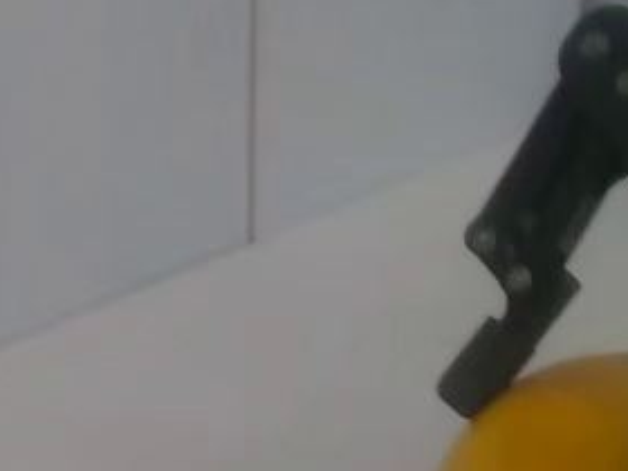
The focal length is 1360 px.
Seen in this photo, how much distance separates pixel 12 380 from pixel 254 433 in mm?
103

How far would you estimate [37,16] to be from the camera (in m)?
0.53

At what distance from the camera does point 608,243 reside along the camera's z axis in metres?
0.70

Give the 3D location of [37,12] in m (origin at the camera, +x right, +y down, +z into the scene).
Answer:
(-0.107, -0.086, 0.526)

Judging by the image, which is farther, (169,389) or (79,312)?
(79,312)

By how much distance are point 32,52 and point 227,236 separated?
163 millimetres

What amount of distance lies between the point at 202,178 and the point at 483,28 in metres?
0.26

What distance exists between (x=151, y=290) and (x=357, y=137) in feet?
0.55

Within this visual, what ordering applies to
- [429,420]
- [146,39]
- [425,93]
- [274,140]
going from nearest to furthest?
1. [429,420]
2. [146,39]
3. [274,140]
4. [425,93]

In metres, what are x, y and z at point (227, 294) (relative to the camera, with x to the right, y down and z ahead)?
(-0.039, 0.027, 0.620)

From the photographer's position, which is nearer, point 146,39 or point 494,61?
point 146,39

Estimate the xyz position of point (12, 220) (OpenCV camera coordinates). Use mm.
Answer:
(-119, -6, 543)

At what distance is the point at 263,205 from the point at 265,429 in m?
0.20

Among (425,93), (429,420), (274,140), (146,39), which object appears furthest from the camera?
(425,93)

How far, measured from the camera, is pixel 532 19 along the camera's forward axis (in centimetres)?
86.5

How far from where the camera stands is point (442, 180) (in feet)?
2.60

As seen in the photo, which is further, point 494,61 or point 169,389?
point 494,61

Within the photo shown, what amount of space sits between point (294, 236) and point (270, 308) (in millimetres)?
95

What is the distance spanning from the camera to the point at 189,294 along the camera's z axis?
618 millimetres

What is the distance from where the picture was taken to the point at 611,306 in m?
0.61

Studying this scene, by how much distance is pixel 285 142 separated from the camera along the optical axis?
0.68 m

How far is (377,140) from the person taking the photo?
2.452 ft

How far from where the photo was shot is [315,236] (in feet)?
2.28
